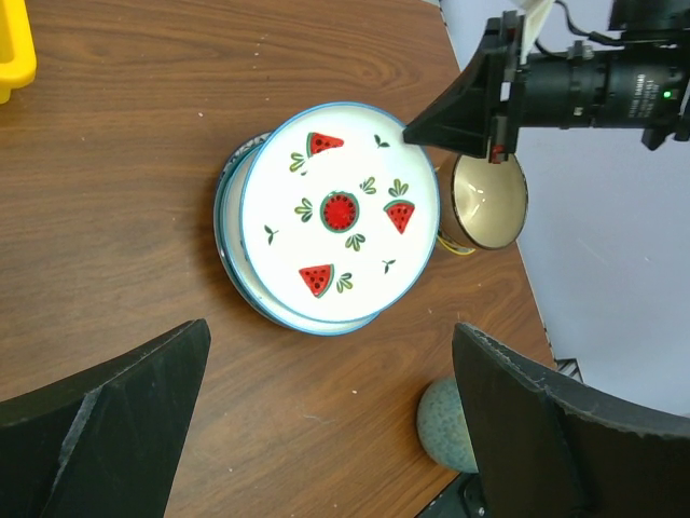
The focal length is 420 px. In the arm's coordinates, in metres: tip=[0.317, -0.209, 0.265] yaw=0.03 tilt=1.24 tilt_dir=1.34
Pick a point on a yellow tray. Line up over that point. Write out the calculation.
Yellow tray: pixel (19, 69)
Spot straight below the gripper: (153, 369)
Error right in the picture: about -0.123 m
Error up in the picture: about 0.182 m
Picture right, in the arm's axes = (cos(yaw), sin(yaw)) = (cos(0.03), sin(0.03)) = (1.000, 0.030)
Picture up, in the arm's axes = (-sin(yaw), cos(yaw)) = (-0.030, 1.000)
Move = error right * picture right + error up * picture up = -0.123 * (1.000, 0.030) + 0.182 * (-0.030, 1.000) = (-0.128, 0.178) m
Goal = tip + move = (0.317, -0.209) + (-0.128, 0.178) = (0.189, -0.031) m
Length of the move = sqrt((-0.128)^2 + 0.178^2) = 0.219 m
Lined up before moving (within 0.02 m)? 0.219 >= 0.02, so no
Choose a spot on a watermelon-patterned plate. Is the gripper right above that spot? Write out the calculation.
Watermelon-patterned plate: pixel (339, 210)
Spot straight below the gripper: (153, 369)
Error right in the picture: about 0.133 m
Error up in the picture: about 0.150 m
Picture right, in the arm's axes = (cos(yaw), sin(yaw)) = (cos(0.03), sin(0.03)) = (1.000, 0.030)
Picture up, in the arm's axes = (-sin(yaw), cos(yaw)) = (-0.030, 1.000)
Move = error right * picture right + error up * picture up = 0.133 * (1.000, 0.030) + 0.150 * (-0.030, 1.000) = (0.129, 0.154) m
Goal = tip + move = (0.317, -0.209) + (0.129, 0.154) = (0.446, -0.055) m
Length of the move = sqrt(0.129^2 + 0.154^2) = 0.201 m
Lined up (within 0.02 m)? 0.201 >= 0.02, so no
